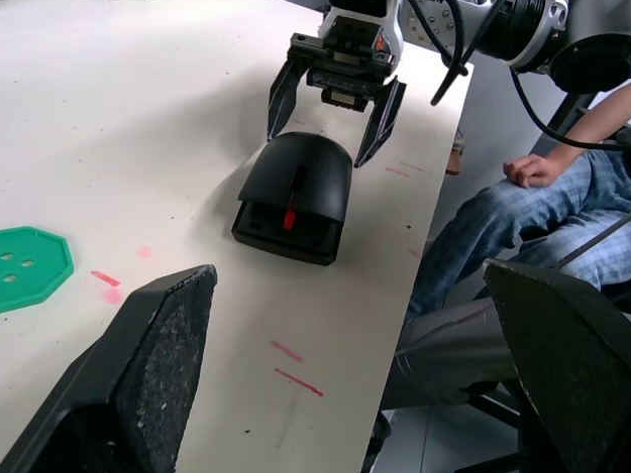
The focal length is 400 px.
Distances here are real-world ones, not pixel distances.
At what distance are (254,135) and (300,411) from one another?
228 mm

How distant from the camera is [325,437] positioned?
0.506 ft

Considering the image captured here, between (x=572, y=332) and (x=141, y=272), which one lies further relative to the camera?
(x=141, y=272)

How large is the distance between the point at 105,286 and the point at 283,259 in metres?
0.091

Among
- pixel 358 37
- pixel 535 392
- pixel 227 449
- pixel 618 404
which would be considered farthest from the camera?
pixel 358 37

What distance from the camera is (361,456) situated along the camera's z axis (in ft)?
0.494

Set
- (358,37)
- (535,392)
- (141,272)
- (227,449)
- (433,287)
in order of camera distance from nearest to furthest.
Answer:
(535,392)
(227,449)
(141,272)
(358,37)
(433,287)

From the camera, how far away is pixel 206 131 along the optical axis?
0.318 meters

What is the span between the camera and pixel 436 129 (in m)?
0.419

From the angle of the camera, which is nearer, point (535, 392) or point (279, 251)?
point (535, 392)

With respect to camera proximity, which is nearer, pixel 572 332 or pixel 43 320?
pixel 572 332

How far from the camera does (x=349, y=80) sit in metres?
0.291

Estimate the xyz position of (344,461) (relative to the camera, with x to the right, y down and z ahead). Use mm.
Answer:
(11, 84, 148)

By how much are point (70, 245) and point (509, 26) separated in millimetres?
342

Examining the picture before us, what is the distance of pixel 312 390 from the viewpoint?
0.170m

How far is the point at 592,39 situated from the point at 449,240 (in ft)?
2.100

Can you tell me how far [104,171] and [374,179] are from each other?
19.3 centimetres

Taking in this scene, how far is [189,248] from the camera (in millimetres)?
218

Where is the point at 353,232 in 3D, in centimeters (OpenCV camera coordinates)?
(2.5, -0.2, 26.1)

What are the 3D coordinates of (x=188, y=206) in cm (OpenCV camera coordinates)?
(-7.8, -1.9, 24.6)

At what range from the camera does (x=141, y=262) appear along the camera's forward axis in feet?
0.671

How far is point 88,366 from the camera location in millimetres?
60

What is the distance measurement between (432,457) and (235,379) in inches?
34.30
